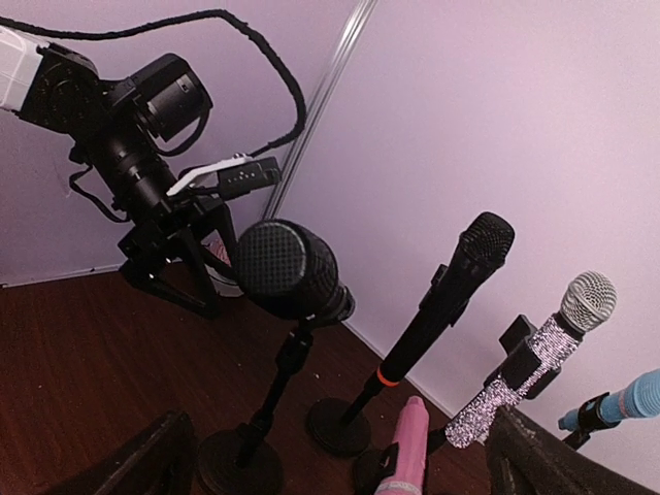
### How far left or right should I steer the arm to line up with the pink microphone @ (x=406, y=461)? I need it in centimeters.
Right 5.4 cm.

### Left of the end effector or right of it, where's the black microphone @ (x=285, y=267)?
Left.

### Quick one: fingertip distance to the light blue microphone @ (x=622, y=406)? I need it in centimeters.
Roughly 34.6 cm.

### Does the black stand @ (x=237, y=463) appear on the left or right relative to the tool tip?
Left.

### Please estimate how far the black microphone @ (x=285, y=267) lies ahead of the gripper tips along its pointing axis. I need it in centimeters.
Roughly 6.0 cm.

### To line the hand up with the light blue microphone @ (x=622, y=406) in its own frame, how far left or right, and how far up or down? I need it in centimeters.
Right 29.0 cm and down 16.2 cm.

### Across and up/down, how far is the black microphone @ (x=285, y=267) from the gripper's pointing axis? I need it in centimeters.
Left 2.2 cm and up 2.3 cm.

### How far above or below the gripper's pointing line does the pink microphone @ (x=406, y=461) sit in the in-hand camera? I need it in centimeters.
Down 16.0 cm.

